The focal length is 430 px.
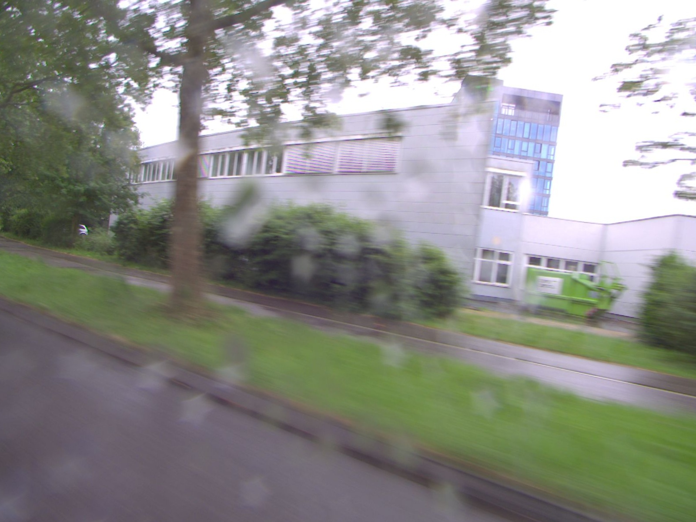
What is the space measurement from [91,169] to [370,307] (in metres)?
27.1

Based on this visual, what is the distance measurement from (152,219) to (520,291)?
2215 cm

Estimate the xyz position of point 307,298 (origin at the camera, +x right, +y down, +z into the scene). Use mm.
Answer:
(-1436, 1282, 15230)

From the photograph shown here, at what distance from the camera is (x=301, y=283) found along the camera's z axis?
15.3m

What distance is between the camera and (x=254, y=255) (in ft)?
55.2

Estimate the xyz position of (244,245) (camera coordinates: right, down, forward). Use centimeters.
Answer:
(-411, -58, 1715)

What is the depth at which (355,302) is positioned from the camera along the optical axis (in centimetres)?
1411

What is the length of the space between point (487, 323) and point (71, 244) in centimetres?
2916

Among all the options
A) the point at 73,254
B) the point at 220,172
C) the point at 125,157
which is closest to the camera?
the point at 73,254

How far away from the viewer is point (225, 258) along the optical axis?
1775cm

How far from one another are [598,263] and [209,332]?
28.0 meters

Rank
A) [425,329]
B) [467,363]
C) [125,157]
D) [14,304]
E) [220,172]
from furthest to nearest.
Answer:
[220,172] > [125,157] > [425,329] > [14,304] > [467,363]

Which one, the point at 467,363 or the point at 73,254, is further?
the point at 73,254

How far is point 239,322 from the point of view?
8276 mm

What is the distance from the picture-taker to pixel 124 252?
77.6ft

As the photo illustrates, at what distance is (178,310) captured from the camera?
822 cm

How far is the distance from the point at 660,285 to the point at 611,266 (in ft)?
53.9

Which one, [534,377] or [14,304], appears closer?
[534,377]

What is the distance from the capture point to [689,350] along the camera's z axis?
31.5ft

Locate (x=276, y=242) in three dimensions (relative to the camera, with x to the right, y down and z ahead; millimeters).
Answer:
(-2606, -647, 15609)

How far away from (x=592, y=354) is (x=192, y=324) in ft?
29.0

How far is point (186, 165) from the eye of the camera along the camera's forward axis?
8293 millimetres

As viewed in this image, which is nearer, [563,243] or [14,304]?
[14,304]
